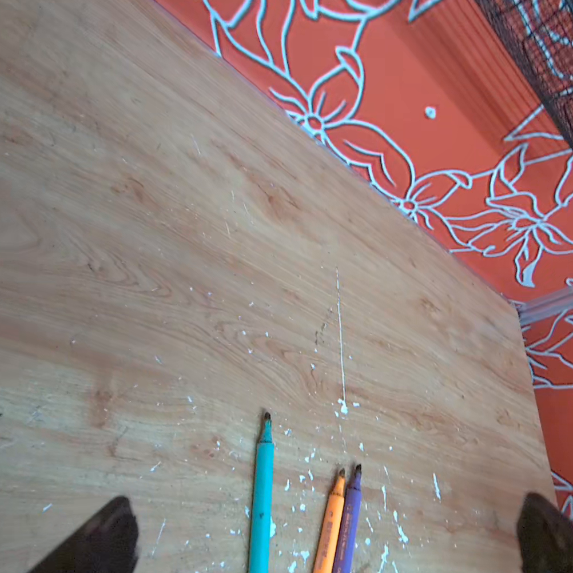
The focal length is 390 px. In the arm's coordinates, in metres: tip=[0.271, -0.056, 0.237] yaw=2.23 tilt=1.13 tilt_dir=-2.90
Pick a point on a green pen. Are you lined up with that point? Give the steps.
Green pen: at (261, 518)
Spot straight below the gripper: (83, 525)
Offset right in the image ~ 0.126 m
Offset up in the image ~ 0.003 m
Image right, in the arm's axes = (cos(yaw), sin(yaw)) = (cos(2.23), sin(2.23)) = (-0.612, 0.790)
Image up, in the arm's axes = (-sin(yaw), cos(yaw)) = (-0.790, -0.612)
Move = offset right * image right + offset up * image up = 0.126 * (-0.612, 0.790) + 0.003 * (-0.790, -0.612) = (-0.079, 0.098) m
Goal = tip + move = (0.271, -0.056) + (-0.079, 0.098) = (0.192, 0.042) m
Length of the move = sqrt((-0.079)**2 + 0.098**2) = 0.126 m
Lined up (within 0.02 m)? 0.126 >= 0.02, so no
